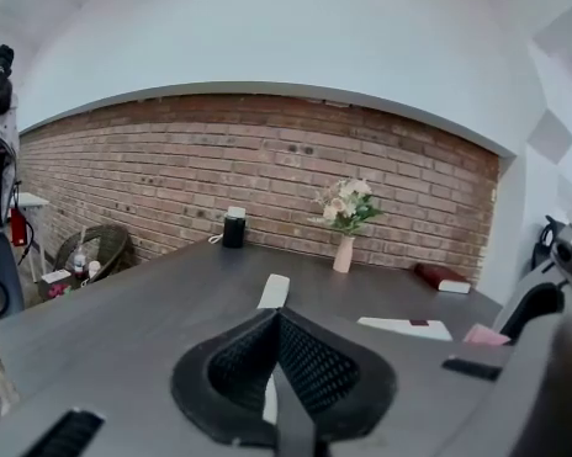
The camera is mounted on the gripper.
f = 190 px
Input: From this vantage point, how far off is the spot at pixel <287, 107>? In centimeters, please. Use a full sentence.
Output: The spot at pixel <287, 107> lies at roughly 72.7 centimetres from the camera.
Input: Which has the lower depth value, the spot at pixel <330, 282> or the spot at pixel <285, 163>? Use a full sentence.
Output: When the spot at pixel <330, 282> and the spot at pixel <285, 163> are compared by distance to the camera, the closer is the spot at pixel <330, 282>.
Input: Which is farther from the spot the photo was taken from, the spot at pixel <294, 341> or the spot at pixel <390, 155>? Use a full sentence.
Output: In terms of distance to the camera, between the spot at pixel <294, 341> and the spot at pixel <390, 155> the larger belongs to the spot at pixel <390, 155>.
Input: Estimate depth: the spot at pixel <206, 218>. In centimeters, please. Use a full sentence.
Output: The distance between the lens and the spot at pixel <206, 218> is 83.1 centimetres.
Input: Is the separation between the spot at pixel <392, 266> and the camera under 100 centimetres?
Output: Yes
